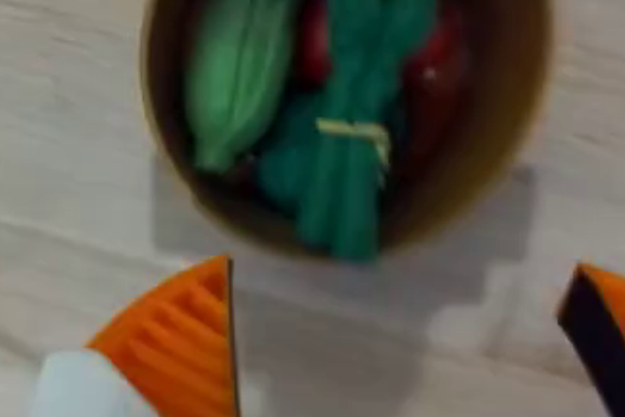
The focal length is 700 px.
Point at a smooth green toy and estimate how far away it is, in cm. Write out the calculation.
Location: (245, 41)
Edge pixels: (190, 49), (287, 68)
Size in the image = √((287 − 190)² + (68 − 49)²) = 99 px
Actual size ≈ 4.0 cm
Depth = focal length × actual size / size in the image = 700 × 4.0 / 99 = 28.3 cm
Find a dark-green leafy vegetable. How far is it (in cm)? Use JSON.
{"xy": [350, 139], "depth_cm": 28.1}
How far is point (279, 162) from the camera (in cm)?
29.6
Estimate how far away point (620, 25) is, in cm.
33.7
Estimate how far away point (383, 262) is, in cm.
36.4
